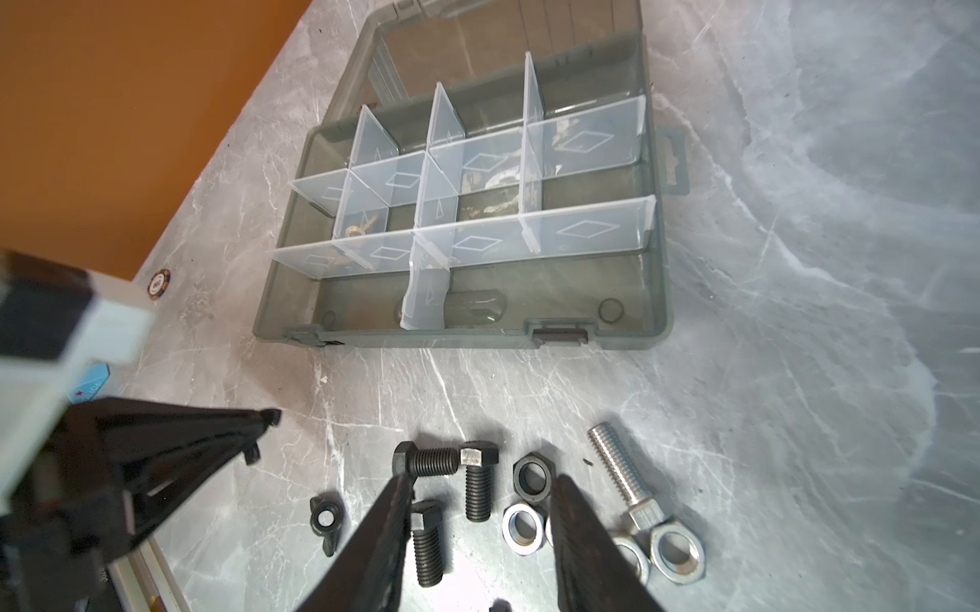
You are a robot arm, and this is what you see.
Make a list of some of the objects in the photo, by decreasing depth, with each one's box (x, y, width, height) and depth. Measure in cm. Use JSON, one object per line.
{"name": "black hex bolt", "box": [392, 441, 68, 36], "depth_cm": 22.3}
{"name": "gray plastic compartment box", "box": [254, 0, 418, 349], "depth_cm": 22.2}
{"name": "black hex bolt", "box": [410, 500, 34, 88], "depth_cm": 20.7}
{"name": "black hex bolt", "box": [459, 441, 40, 81], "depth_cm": 20.4}
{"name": "black hex nut", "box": [512, 452, 43, 52], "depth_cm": 19.6}
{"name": "silver hex nut", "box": [650, 519, 56, 66], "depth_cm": 17.4}

